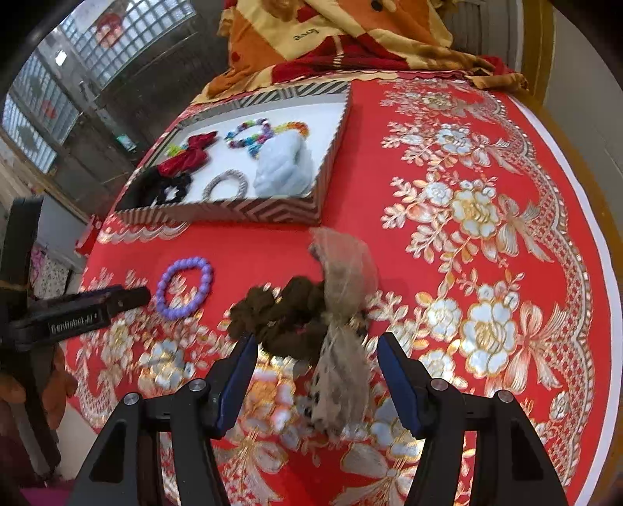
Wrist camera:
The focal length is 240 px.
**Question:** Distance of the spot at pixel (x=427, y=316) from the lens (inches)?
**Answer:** 5.9 inches.

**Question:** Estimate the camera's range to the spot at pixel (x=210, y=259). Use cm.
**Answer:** 21.4 centimeters.

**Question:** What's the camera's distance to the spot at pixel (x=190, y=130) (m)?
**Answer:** 0.359 meters.

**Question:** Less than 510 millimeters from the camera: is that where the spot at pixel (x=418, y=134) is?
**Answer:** Yes.

